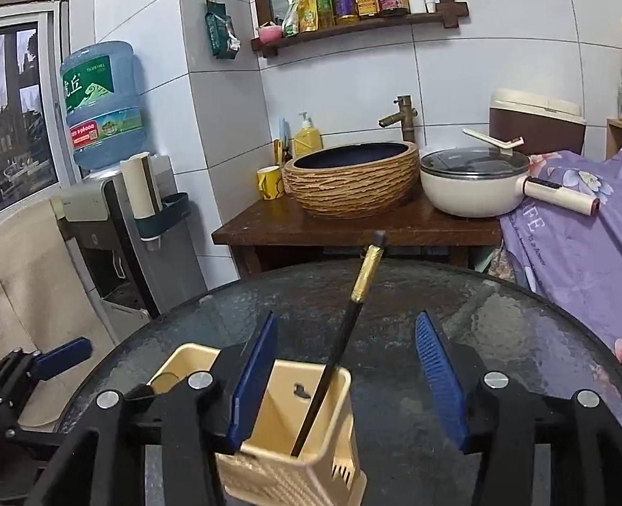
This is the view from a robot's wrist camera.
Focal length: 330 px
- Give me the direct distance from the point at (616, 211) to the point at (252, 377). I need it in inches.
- about 29.2 in
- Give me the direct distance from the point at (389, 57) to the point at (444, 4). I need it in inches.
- about 10.8 in
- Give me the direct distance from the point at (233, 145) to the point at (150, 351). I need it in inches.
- about 29.9 in
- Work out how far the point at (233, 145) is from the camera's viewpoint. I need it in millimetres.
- about 1048 mm
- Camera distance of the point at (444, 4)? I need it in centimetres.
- about 74.8 cm
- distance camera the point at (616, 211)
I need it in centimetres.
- about 45.5 cm
